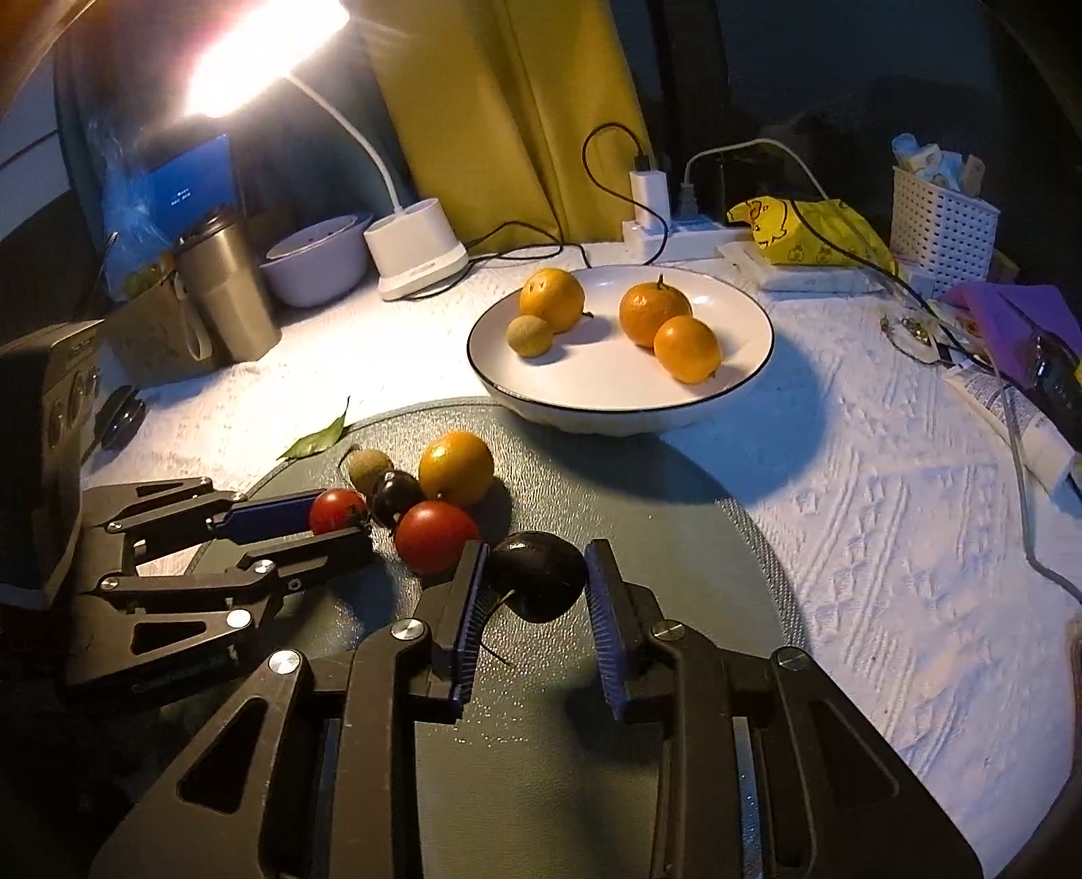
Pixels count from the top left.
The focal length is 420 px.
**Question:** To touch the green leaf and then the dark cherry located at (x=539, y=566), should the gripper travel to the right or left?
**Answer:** right

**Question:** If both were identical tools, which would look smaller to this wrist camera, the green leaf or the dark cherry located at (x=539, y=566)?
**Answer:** the green leaf

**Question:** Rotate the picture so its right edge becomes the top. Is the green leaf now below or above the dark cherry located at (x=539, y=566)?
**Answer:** below

